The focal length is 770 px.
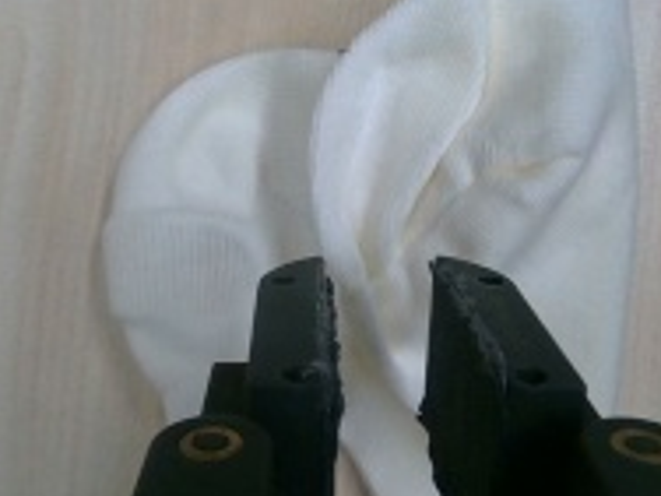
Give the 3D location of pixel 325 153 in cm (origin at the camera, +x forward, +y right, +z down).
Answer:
(11.3, -0.1, -1.4)

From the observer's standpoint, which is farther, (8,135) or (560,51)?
(8,135)

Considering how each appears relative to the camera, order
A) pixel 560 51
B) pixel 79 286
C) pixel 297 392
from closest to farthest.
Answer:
pixel 297 392 → pixel 560 51 → pixel 79 286

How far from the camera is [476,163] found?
115mm

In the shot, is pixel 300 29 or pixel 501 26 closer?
pixel 501 26

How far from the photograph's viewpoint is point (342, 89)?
0.112 m

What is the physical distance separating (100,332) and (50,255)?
1.8 centimetres

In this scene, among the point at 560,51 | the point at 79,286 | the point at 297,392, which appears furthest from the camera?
the point at 79,286

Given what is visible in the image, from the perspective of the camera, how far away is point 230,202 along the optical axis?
0.148 m

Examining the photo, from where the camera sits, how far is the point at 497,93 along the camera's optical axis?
0.113 meters

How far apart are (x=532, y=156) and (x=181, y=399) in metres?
0.079

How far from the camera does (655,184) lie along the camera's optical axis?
0.154 metres

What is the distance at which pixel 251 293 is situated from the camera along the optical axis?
0.144m

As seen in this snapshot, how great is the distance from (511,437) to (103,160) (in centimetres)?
10.2

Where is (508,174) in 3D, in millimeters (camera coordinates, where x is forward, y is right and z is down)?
(114, 26, -11)

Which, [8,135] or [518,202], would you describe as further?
[8,135]

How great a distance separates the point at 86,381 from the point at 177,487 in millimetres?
88

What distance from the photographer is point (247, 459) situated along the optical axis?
6.7cm

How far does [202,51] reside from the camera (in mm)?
150

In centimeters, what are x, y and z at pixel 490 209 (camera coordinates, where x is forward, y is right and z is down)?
(11.8, 2.4, -0.6)

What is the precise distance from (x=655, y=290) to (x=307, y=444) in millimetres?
104

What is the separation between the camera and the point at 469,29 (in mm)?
109
